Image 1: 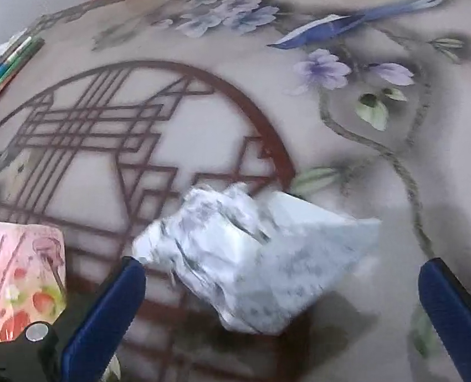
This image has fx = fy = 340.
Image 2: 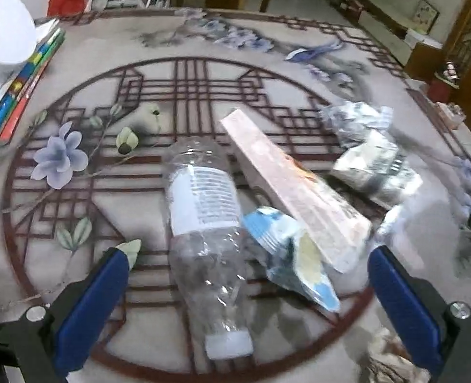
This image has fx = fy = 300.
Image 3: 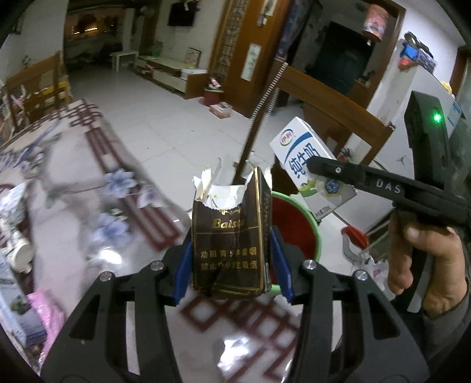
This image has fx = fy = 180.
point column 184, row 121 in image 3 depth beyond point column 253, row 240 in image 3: 67.6 inches
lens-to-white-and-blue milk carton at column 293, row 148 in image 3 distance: 7.6 inches
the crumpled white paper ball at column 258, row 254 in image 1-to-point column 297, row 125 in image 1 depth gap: 4.0 inches
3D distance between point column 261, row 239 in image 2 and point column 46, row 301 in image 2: 7.1 inches
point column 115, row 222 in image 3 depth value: 8.3 inches
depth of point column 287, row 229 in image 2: 7.6 inches
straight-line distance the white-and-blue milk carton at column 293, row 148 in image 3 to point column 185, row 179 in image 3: 45.9 inches
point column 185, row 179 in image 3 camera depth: 50.4 inches
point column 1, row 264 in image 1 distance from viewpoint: 6.1 inches
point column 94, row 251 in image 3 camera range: 6.8 inches
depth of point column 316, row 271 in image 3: 2.7 inches
